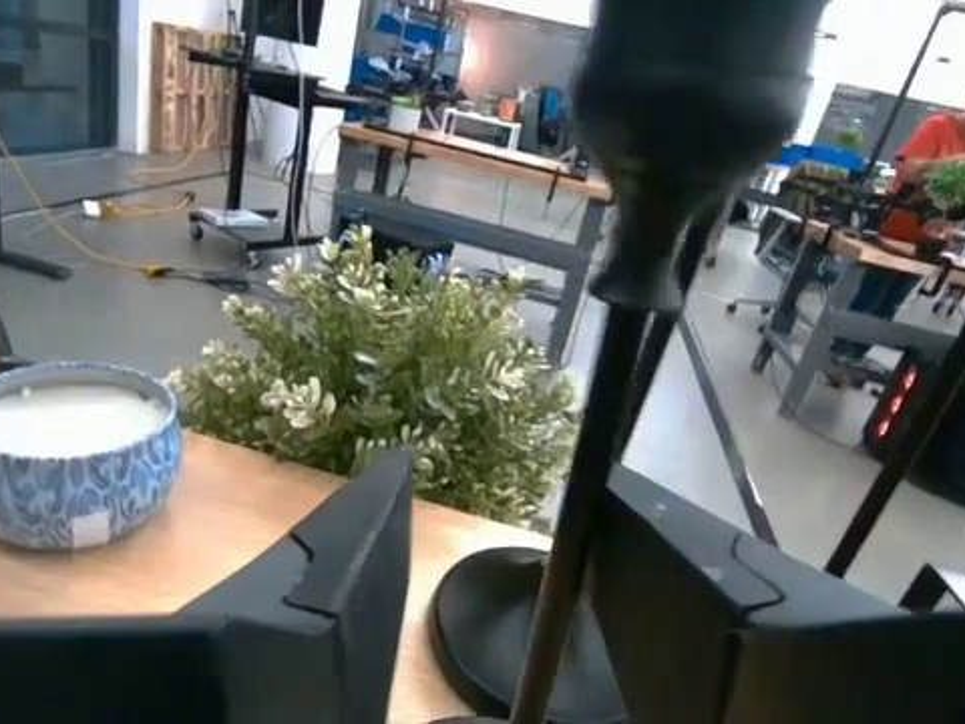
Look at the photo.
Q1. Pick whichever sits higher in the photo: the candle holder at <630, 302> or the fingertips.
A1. The candle holder at <630, 302>.

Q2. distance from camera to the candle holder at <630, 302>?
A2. 7.5 centimeters.

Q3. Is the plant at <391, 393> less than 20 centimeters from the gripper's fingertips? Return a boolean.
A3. True

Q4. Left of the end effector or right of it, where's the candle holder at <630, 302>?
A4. Right.

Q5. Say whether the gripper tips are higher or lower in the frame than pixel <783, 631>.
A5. Higher.

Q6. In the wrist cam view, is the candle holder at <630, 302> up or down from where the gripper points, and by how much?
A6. 3.6 centimeters up.

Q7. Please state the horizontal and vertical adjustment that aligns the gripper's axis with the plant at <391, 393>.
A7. 3.1 centimeters left; 4.6 centimeters down.

